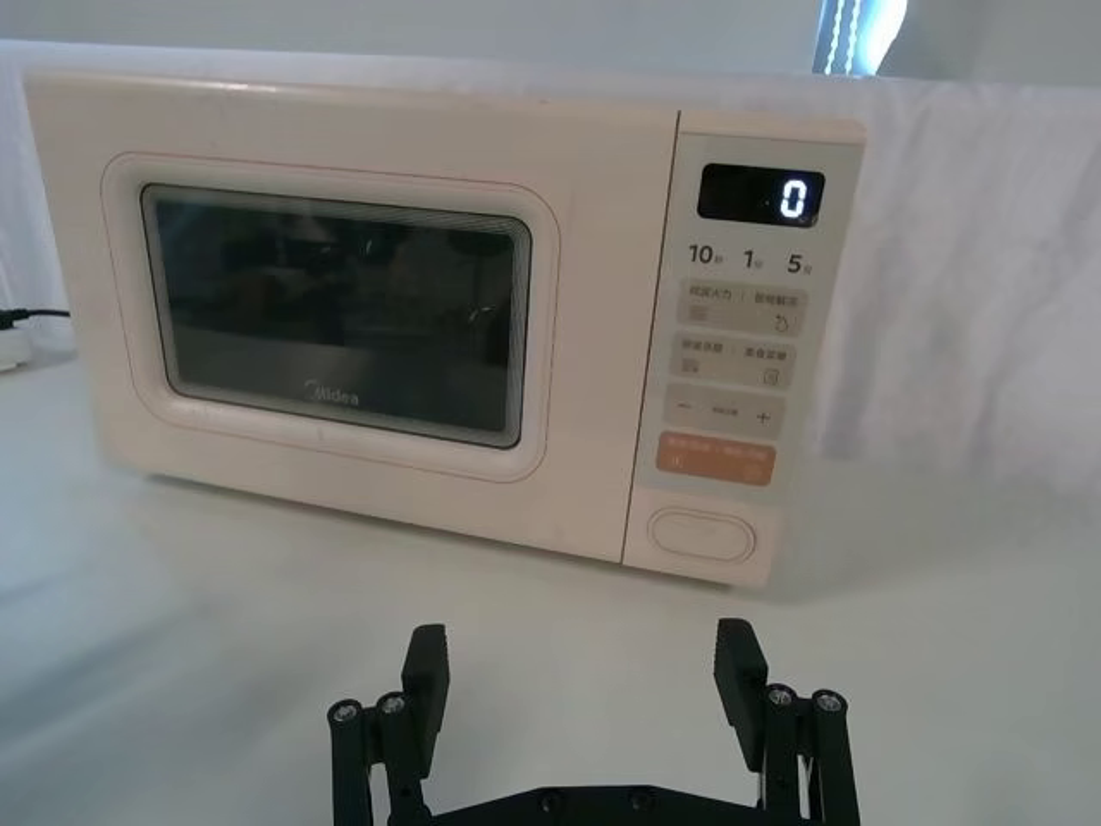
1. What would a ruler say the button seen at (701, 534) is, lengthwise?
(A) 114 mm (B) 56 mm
(B) 56 mm
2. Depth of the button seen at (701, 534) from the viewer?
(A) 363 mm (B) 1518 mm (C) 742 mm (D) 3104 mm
(A) 363 mm
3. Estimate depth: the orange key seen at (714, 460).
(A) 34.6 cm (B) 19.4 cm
(A) 34.6 cm
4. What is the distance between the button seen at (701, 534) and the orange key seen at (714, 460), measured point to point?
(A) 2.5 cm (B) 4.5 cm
(B) 4.5 cm
